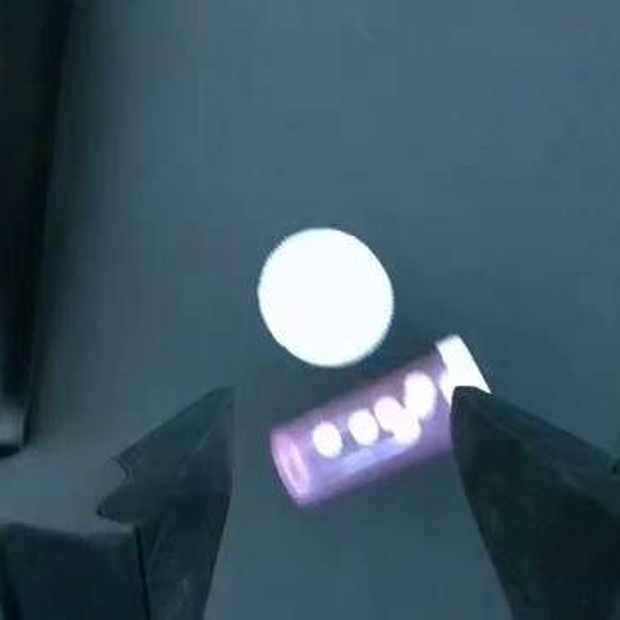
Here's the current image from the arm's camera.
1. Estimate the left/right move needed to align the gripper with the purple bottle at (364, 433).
Just about 0.012 m to the right.
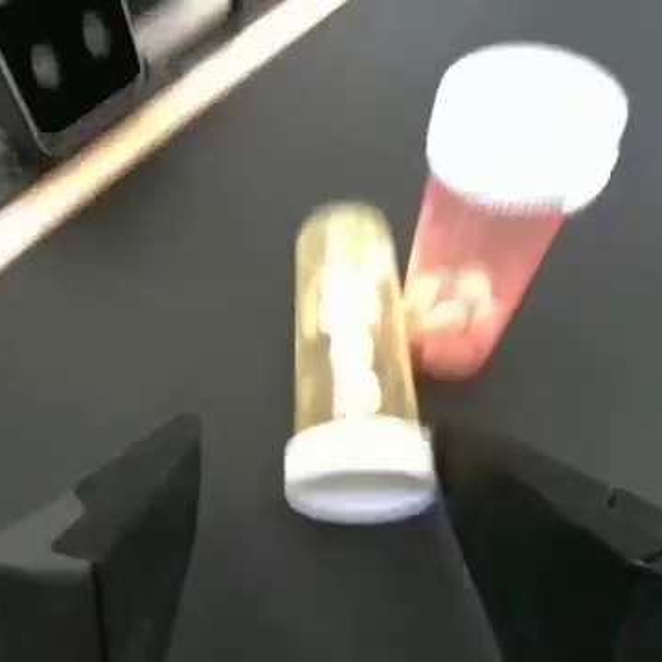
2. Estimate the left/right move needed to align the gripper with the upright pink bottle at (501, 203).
Just about 0.027 m to the right.
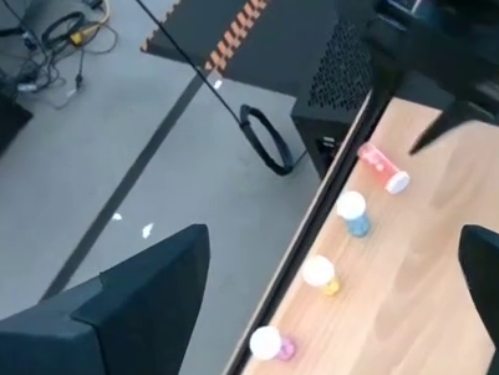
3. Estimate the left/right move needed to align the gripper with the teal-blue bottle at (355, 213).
Just about 0.041 m to the right.
